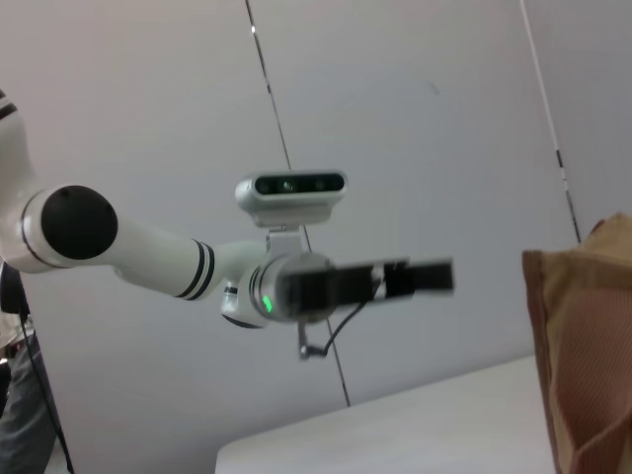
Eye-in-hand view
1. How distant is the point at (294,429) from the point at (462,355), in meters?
0.288
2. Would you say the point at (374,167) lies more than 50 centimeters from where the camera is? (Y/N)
Y
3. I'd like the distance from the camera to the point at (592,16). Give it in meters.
0.807
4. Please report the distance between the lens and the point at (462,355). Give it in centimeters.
91.7
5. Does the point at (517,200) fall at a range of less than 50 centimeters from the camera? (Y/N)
N
